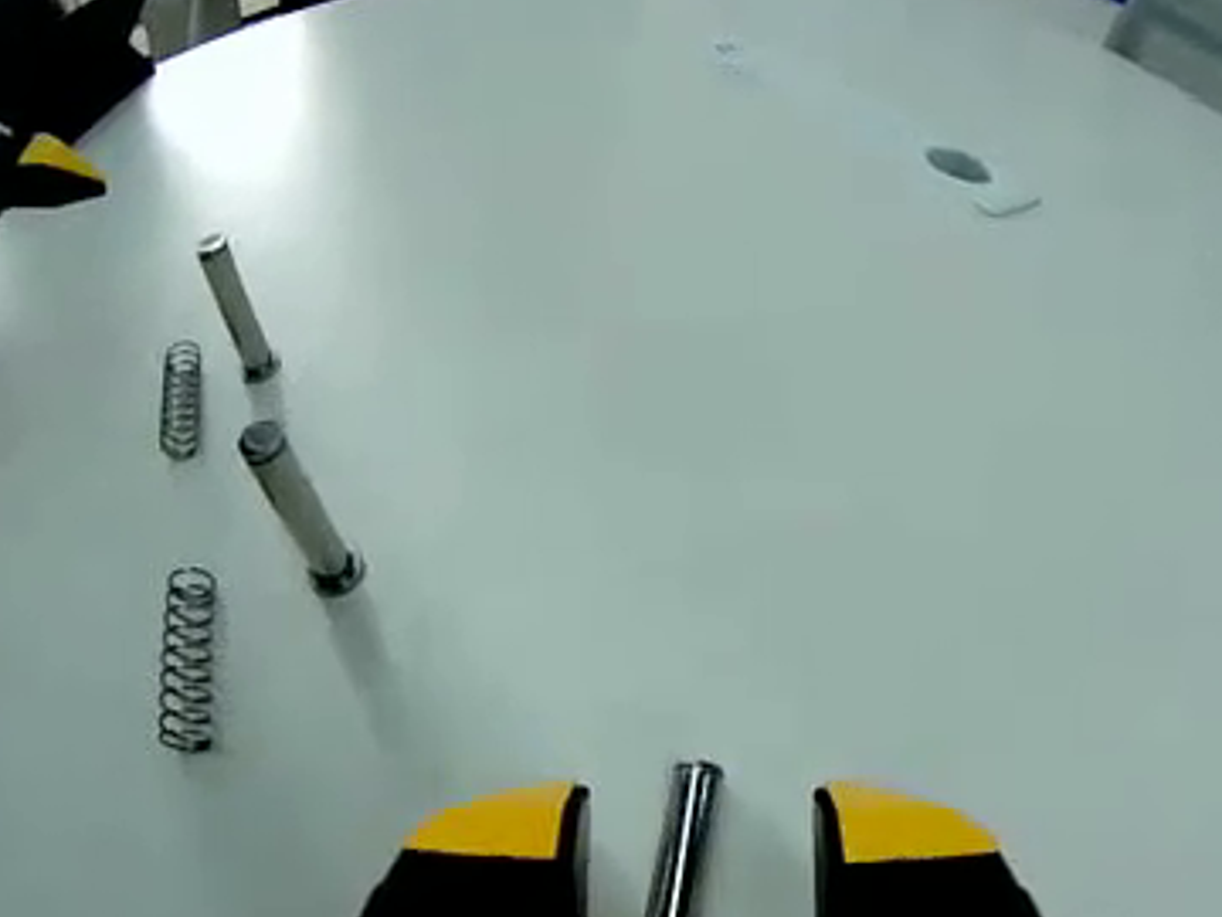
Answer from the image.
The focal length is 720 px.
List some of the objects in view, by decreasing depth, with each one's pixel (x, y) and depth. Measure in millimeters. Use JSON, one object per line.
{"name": "metal spring", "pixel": [181, 409], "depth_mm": 213}
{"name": "metal pin", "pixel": [215, 256], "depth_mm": 187}
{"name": "metal pin", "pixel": [334, 565], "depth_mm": 172}
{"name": "metal spring", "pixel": [191, 592], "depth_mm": 169}

